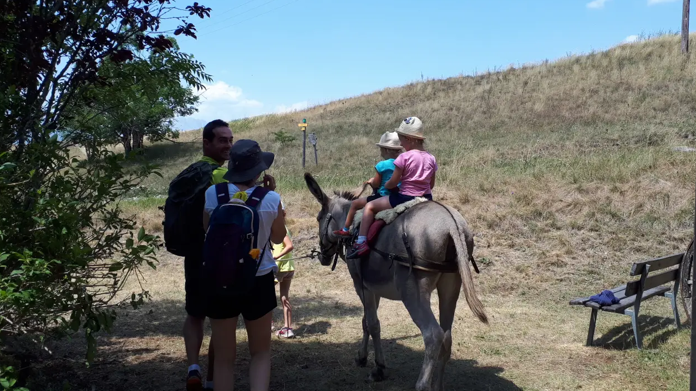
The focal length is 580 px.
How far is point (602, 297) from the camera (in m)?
6.473
